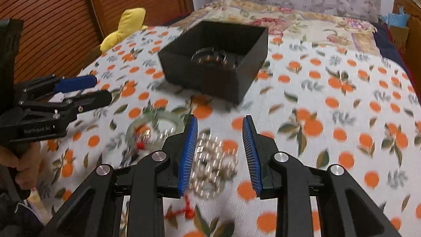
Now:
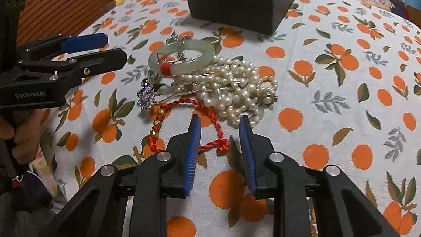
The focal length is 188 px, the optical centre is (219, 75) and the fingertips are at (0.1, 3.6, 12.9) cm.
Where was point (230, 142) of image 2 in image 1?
[195, 210]
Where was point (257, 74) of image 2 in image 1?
[221, 150]
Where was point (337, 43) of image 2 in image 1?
[304, 106]
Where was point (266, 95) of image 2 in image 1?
[226, 171]
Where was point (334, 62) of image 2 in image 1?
[297, 130]
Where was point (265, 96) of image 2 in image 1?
[225, 171]
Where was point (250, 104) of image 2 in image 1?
[213, 178]
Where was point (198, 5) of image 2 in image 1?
[171, 74]
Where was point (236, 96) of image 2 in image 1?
[201, 172]
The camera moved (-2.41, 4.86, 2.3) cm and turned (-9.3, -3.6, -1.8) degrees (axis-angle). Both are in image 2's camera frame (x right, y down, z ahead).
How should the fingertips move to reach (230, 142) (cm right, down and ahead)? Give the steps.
Match in image 1: (195, 210)
Lens distortion: too large to triangulate
Depth ~ 13.6 cm
Right of the camera ~ 0.8 cm
Down from the camera ~ 5.1 cm
Offset = (right, down, depth) - fingertips = (0.8, 5.1, 13.6) - (0.1, 3.6, 12.9) = (0.7, 1.5, 0.7) cm
Would closing now pinch that exact spot? maybe
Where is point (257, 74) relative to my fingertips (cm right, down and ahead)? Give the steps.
Match in image 1: (221, 150)
Lens distortion: too large to triangulate
Depth ~ 16.6 cm
Right of the camera = (x - centre x) * depth / focal length = (257 - 219) * 16.6 / 188 = 3.4 cm
Down from the camera = (y - centre y) * depth / focal length = (74 - 75) * 16.6 / 188 = -0.1 cm
Offset = (right, down, depth) - fingertips = (3.4, -0.1, 16.6) - (0.1, 3.6, 12.9) = (3.3, -3.7, 3.7) cm
Would closing now pinch that exact spot? no
